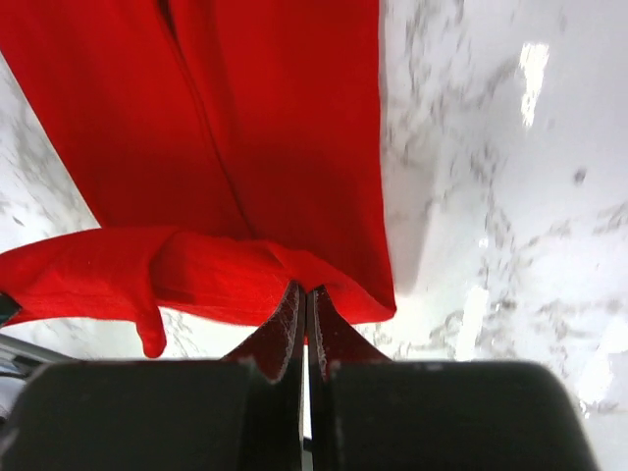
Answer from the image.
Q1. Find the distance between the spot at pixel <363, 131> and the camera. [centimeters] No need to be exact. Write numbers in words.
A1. Eighteen centimetres

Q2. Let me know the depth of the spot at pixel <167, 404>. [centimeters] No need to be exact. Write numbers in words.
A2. Three centimetres

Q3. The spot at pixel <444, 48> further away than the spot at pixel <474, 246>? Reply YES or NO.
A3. NO

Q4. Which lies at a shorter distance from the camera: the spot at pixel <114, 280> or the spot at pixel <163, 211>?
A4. The spot at pixel <114, 280>

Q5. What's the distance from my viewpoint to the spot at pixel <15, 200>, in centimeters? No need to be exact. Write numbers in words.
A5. Thirty-three centimetres

